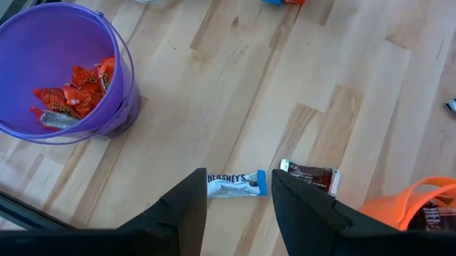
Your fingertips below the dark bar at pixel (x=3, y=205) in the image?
No

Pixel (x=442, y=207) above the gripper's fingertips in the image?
No

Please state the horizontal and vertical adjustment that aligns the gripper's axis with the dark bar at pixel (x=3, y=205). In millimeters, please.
Left: 291 millimeters; down: 136 millimeters

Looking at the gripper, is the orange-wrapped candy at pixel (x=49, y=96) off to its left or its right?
Left

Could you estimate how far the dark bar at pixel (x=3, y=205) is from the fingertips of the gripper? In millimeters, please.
Approximately 362 millimeters

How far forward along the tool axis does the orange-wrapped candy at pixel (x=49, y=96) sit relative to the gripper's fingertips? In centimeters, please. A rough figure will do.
Approximately 20 centimeters

